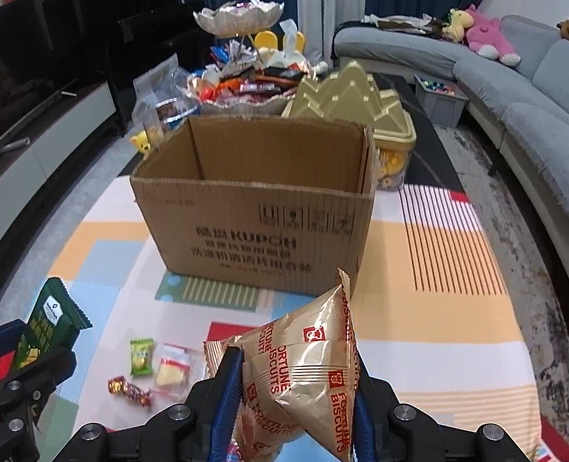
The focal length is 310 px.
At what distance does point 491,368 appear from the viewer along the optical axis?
0.260 metres

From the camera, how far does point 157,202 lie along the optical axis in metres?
0.283

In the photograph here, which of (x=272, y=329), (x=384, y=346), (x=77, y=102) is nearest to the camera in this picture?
(x=272, y=329)

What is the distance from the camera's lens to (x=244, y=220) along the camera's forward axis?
275mm

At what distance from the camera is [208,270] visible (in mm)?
349

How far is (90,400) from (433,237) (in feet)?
1.619

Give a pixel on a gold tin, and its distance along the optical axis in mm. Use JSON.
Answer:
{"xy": [355, 99], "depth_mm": 402}

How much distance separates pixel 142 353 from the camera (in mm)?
287

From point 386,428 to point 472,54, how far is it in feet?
7.320

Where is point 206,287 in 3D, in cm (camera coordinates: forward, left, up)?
(36.1, 9.5, -6.8)

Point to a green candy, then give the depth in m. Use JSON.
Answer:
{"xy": [141, 357], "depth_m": 0.283}

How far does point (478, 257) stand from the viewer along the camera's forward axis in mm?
372

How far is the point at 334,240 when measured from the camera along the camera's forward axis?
0.879ft

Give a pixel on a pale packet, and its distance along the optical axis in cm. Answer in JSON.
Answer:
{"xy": [170, 369], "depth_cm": 27.7}

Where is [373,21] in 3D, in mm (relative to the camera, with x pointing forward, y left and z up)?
(1689, -589, 1466)

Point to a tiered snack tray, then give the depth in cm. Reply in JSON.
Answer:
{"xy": [239, 19], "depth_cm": 50.0}

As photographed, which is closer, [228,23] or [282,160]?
[282,160]

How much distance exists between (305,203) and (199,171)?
23.2 cm

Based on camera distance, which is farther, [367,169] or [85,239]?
[85,239]

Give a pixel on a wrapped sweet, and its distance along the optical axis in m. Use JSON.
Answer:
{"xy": [130, 390], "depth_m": 0.254}

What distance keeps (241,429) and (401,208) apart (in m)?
0.412

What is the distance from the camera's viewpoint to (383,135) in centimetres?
41.0
